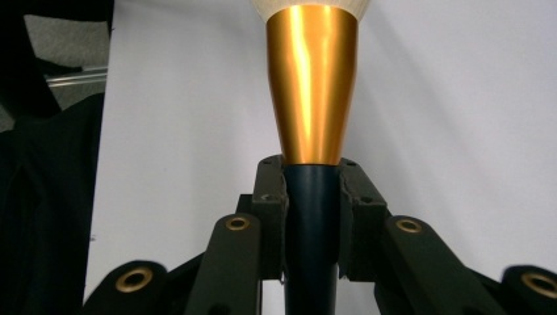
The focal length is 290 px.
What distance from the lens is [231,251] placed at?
54mm

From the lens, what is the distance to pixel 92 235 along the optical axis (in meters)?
0.17

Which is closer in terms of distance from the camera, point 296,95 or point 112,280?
point 112,280

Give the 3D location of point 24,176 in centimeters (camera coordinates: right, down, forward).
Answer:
(-23.7, 1.7, 26.5)

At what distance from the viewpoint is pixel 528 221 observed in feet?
0.60

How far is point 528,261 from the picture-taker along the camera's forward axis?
0.559ft

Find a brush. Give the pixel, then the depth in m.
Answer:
(313, 84), 0.076 m

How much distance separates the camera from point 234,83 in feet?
0.78

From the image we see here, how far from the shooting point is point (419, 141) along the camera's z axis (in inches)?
8.40

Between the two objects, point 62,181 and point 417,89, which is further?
point 62,181

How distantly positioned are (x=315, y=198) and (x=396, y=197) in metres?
0.14

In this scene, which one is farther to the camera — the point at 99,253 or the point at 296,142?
the point at 99,253

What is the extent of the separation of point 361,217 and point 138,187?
16.8 cm

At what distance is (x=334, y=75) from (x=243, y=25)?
0.23 metres

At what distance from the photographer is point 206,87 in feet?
0.78

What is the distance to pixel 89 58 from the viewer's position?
3.223 ft

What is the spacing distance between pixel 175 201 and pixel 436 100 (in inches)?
8.58

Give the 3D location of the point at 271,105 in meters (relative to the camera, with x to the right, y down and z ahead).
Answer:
(-0.005, -0.042, 0.228)
